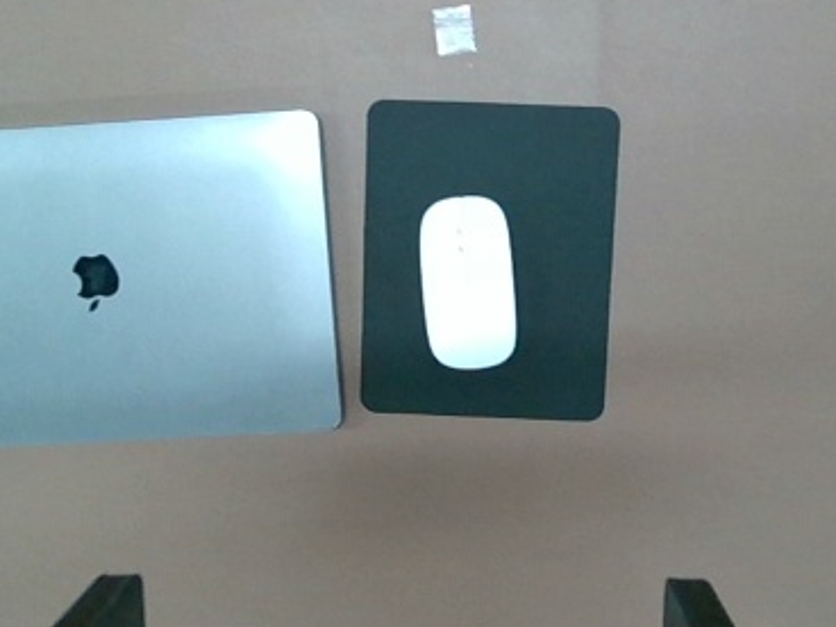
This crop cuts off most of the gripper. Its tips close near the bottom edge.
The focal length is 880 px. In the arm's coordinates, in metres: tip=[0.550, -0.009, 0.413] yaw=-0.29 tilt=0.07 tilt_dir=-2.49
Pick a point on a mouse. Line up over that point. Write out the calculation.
Mouse: at (466, 269)
Where the gripper would land: (469, 275)
Gap right in the image ≈ -0.002 m
Gap up in the image ≈ 0.004 m
Image right, in the arm's axes = (cos(yaw), sin(yaw)) = (cos(-0.29), sin(-0.29)) = (0.958, -0.286)
Image up, in the arm's axes = (-sin(yaw), cos(yaw)) = (0.286, 0.958)
Move = gap right * image right + gap up * image up = -0.002 * (0.958, -0.286) + 0.004 * (0.286, 0.958) = (-0.001, 0.004) m
New position = tip + move = (0.550, -0.009) + (-0.001, 0.004) = (0.549, -0.005) m
Length of the move = sqrt((-0.001)^2 + 0.004^2) = 0.004 m
Lined up before the move (within 0.02 m)? 0.004 < 0.02, so yes
